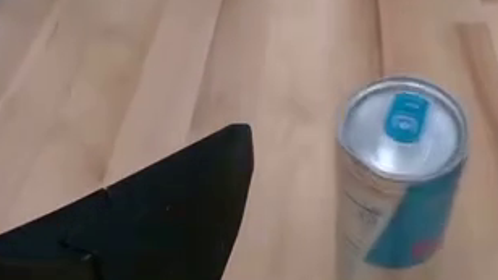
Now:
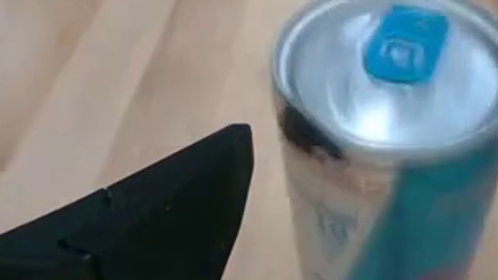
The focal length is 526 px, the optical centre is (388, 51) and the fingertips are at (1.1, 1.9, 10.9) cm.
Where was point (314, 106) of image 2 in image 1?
[358, 151]
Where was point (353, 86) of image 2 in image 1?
[379, 141]
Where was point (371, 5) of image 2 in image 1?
[386, 92]
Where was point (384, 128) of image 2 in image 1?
[396, 165]
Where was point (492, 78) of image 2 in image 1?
[453, 134]
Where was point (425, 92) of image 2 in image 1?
[417, 146]
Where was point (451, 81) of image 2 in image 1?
[431, 138]
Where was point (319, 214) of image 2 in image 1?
[360, 208]
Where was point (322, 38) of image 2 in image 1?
[362, 113]
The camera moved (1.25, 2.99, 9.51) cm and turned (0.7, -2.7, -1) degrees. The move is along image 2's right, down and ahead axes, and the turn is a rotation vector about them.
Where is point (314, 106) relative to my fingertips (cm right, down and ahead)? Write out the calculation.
In image 1: (358, 151)
Lens distortion: small
Without the rotation = (358, 151) rotated by (-0.7, 2.7, 1) degrees = (381, 157)
Disparity in x = 381 - 314 = 67 px
Pixels from centre = 381 - 388 = -7 px
Depth = (focal length × move right - pixels from centre × move ahead) / disparity = (526 × 1.25 - (-7) × 9.51) / 67 = (657.5 - (-66.57)) / 67 = 724.07 / 67 = 10.8 cm
Right of the camera = (x - centre x) × depth / focal length = (314 - 388) × 10.8 / 526 = -1.5 cm
Down from the camera = (y - centre y) × depth / focal length = (106 - 51) × 10.8 / 526 = 1.1 cm
Offset = (right, down, depth) - fingertips = (-1.5, 1.1, 10.8) - (1.1, 1.9, 10.9) = (-2.6, -0.8, -0.1) cm
Is that point where the fingertips would close? maybe
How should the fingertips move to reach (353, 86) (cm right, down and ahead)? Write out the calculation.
In image 1: (379, 141)
Lens distortion: small
Without the rotation = (379, 141) rotated by (-0.7, 2.7, 1) degrees = (402, 148)
Disparity in y = 148 - 86 = 62 px
Pixels from centre = 148 - 51 = 97 px
Depth = (focal length × move down - pixels from centre × move ahead) / disparity = (526 × 2.99 - 97 × 9.51) / 62 = (1572.74 - 922.47) / 62 = 650.27 / 62 = 10.5 cm
Right of the camera = (x - centre x) × depth / focal length = (353 - 388) × 10.5 / 526 = -0.7 cm
Down from the camera = (y - centre y) × depth / focal length = (86 - 51) × 10.5 / 526 = 0.7 cm
Offset = (right, down, depth) - fingertips = (-0.7, 0.7, 10.5) - (1.1, 1.9, 10.9) = (-1.8, -1.2, -0.4) cm
Is that point where the fingertips would close? maybe
